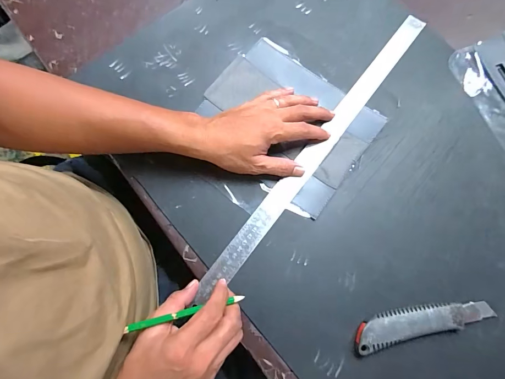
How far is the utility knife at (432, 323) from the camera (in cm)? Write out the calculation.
Edge pixels: (354, 343), (489, 306)
Actual span across the line of sight ~ 16.0 cm
Apparent span = sqrt((489 - 354)**2 + (343 - 306)**2) = 140 px
Focal length ~ 310 px
Depth = focal length * actual span / apparent span = 310 * 16.0 / 140 = 35.4 cm
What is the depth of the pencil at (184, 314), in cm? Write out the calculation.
Edge pixels: (123, 330), (244, 296)
Actual span across the line of sight ~ 13.2 cm
Apparent span = sqrt((244 - 123)**2 + (330 - 296)**2) = 126 px
Depth = focal length * actual span / apparent span = 310 * 13.2 / 126 = 32.5 cm
